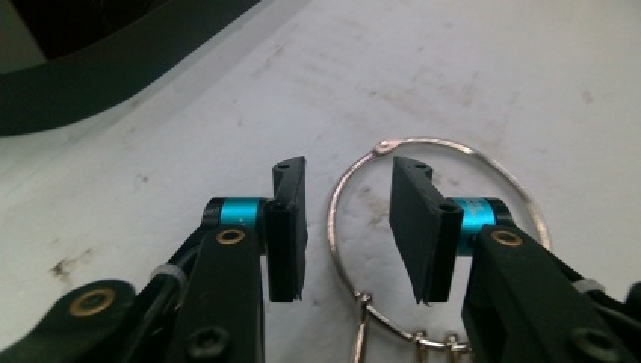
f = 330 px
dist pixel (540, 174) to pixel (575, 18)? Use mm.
139
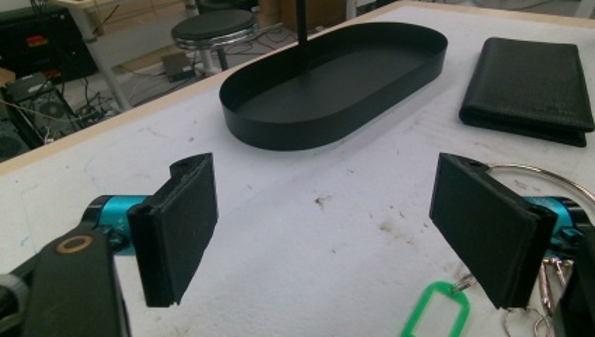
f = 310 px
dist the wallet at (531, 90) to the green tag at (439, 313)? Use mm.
242
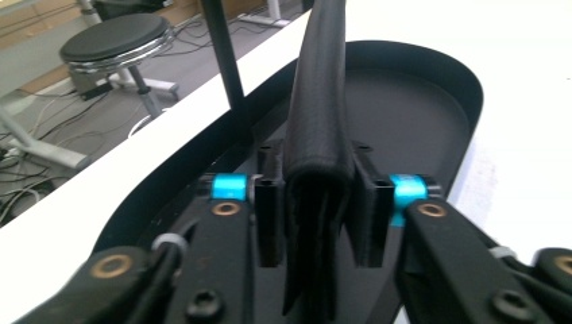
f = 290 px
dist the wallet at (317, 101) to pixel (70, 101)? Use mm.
2067
